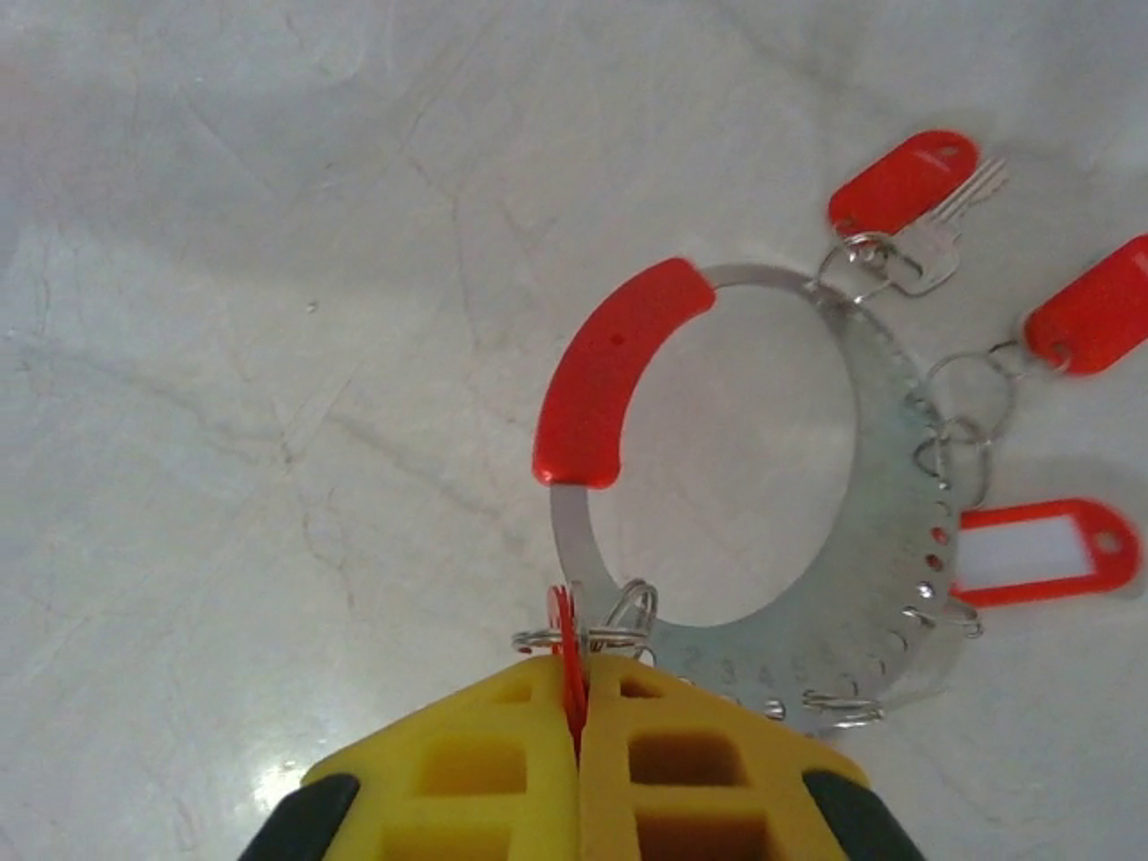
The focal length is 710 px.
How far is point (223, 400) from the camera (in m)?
0.229
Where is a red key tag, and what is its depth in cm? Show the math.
Pixel: (1095, 321)
Edges: (1077, 278), (1131, 350)
Apparent span = √((1131 − 1077)² + (350 − 278)²) = 90 px
True span ≈ 2.3 cm
Distance = focal length × true span ÷ apparent span = 710 × 2.3 ÷ 90 = 18.1 cm
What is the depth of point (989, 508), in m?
0.171
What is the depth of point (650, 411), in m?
0.199
